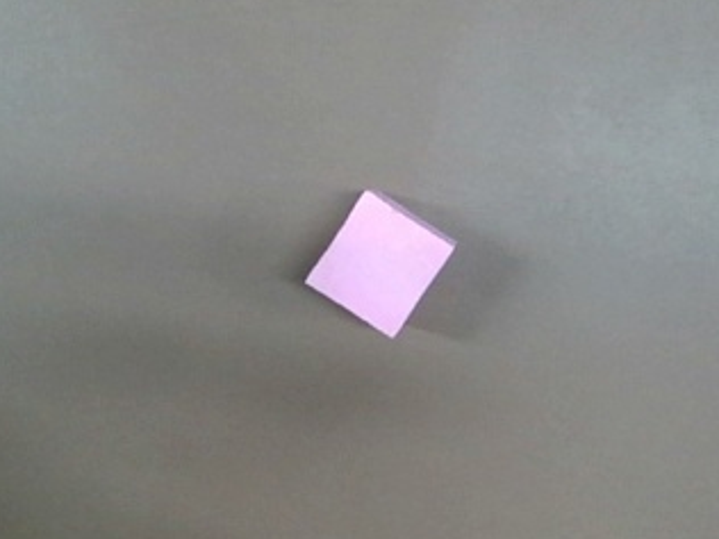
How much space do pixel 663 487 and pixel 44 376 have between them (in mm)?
404

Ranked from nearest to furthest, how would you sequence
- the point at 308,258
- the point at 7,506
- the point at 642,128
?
1. the point at 642,128
2. the point at 308,258
3. the point at 7,506

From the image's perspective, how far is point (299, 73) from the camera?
0.550 meters

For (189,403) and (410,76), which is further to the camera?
(189,403)

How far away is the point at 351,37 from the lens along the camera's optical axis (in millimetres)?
543

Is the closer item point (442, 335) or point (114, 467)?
point (442, 335)

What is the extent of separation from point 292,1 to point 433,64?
94mm

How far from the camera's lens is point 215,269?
0.571 m

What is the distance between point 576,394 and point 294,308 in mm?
186

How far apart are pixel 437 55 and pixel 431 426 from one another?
0.758 ft

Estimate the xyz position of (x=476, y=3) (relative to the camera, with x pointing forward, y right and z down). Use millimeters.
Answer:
(528, 72, -161)

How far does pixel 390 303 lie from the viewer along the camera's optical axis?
495mm

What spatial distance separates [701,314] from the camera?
0.523 meters

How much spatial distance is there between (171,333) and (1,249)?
0.400 ft

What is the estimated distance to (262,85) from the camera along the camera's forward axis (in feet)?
1.819

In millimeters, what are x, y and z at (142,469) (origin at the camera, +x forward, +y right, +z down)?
(592, -139, 131)

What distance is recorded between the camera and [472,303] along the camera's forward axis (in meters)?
0.546

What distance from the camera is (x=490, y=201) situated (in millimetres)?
538

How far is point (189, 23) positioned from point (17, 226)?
170mm

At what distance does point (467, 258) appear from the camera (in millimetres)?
544

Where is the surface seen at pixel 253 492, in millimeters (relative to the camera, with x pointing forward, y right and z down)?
(581, -67, 145)

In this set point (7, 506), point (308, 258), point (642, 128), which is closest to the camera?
point (642, 128)
